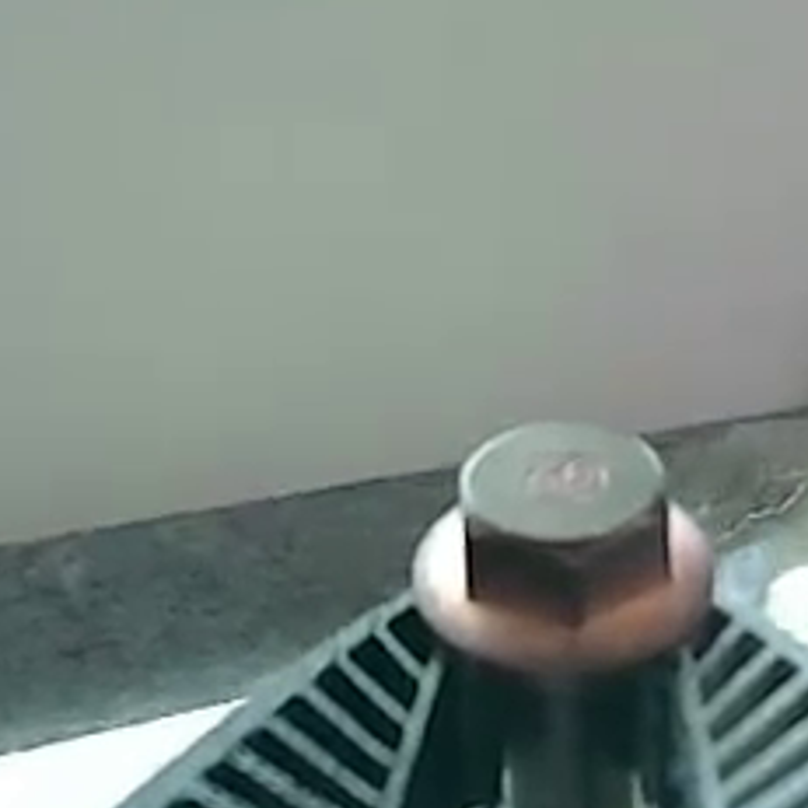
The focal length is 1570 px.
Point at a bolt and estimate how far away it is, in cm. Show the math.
Pixel: (564, 508)
Edges: (464, 529), (667, 519)
Size in pixels = sqrt((667 - 464)^2 + (529 - 519)^2) = 203 px
True size ≈ 1.6 cm
Depth = focal length * true size / size in pixels = 1570 * 1.6 / 203 = 12.4 cm
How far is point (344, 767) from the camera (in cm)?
11.0
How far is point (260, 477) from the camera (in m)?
0.567
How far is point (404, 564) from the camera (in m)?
0.538
